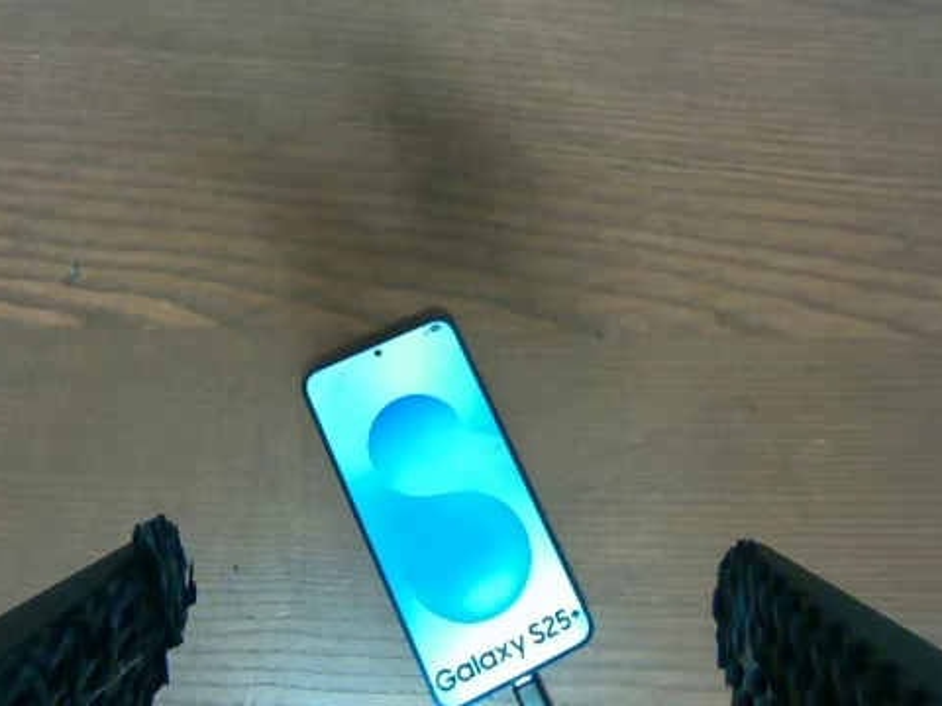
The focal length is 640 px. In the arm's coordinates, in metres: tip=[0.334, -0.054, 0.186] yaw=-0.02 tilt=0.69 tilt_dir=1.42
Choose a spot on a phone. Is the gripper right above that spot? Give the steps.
Phone: at (475, 571)
Going straight down, the gripper lands at: (402, 529)
Gap right in the picture ≈ 0.031 m
Gap up in the picture ≈ -0.017 m
Picture right, in the arm's axes = (cos(yaw), sin(yaw)) = (cos(-0.02), sin(-0.02)) = (1.000, -0.020)
Picture up, in the arm's axes = (-sin(yaw), cos(yaw)) = (0.020, 1.000)
Move = gap right · picture right + gap up · picture up = 0.031 · (1.000, -0.020) + (-0.017) · (0.020, 1.000) = (0.031, -0.018) m
New position = tip + move = (0.334, -0.054) + (0.031, -0.018) = (0.365, -0.072) m
Length of the move = √(0.031² + (-0.018)²) = 0.036 m
Lined up (within 0.02 m)? 0.036 ≥ 0.02, so no
